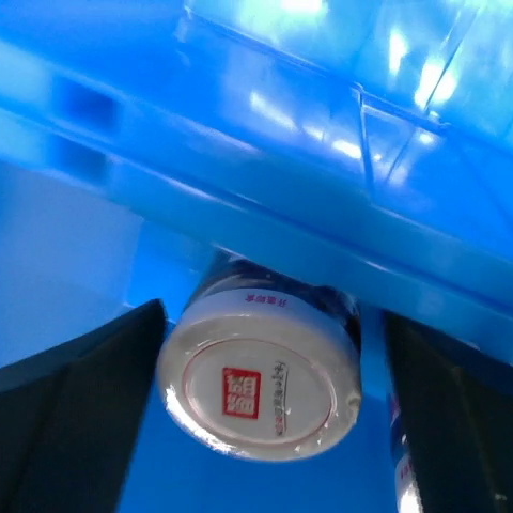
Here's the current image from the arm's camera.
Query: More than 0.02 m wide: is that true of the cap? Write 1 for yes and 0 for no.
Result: 1
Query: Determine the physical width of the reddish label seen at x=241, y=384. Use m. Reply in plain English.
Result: For the reddish label seen at x=241, y=384, the width is 0.011 m.
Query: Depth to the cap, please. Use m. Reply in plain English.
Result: The z-distance from the camera to the cap is 0.119 m.
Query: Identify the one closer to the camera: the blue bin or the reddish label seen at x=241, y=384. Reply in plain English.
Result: Of the blue bin and the reddish label seen at x=241, y=384, nearest the camera position is the blue bin.
